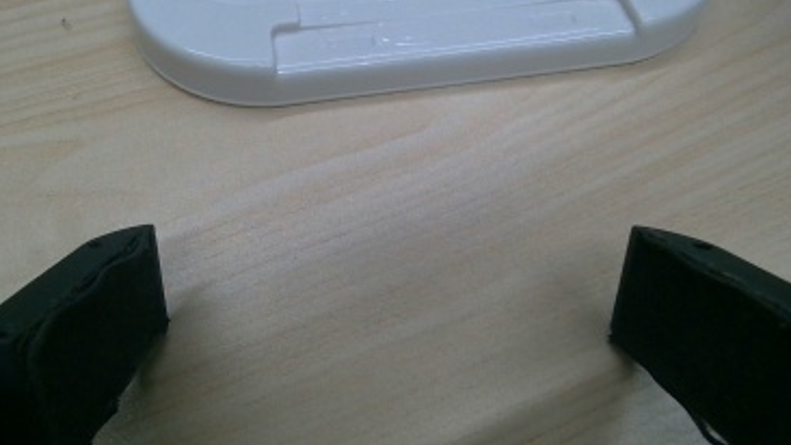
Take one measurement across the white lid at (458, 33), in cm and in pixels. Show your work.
Real size ~ 14.5 cm
Endpoints: (139, 33), (688, 33)
Size in the image = 688 - 139 = 549 px
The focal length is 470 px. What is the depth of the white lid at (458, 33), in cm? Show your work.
Depth = focal length * real size / size in the image = 470 * 14.5 / 549 = 12.4 cm
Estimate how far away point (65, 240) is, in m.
0.106
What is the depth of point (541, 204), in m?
0.110
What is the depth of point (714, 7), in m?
0.137
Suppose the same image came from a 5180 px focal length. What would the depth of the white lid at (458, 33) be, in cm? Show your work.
Depth = focal length * real size / size in the image = 5180 * 14.5 / 549 = 136.8 cm
